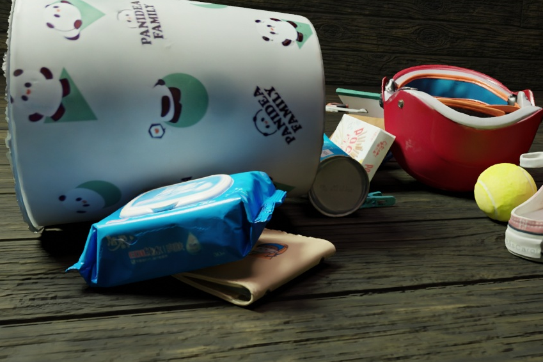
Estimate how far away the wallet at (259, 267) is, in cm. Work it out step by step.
Endpoints: (173, 275), (335, 248)
True size: about 13.1 cm
Size in pixels = sqrt((335 - 173)^2 + (275 - 248)^2) = 164 px
Focal length: about 590 px
Depth = focal length * true size / size in pixels = 590 * 13.1 / 164 = 47.1 cm
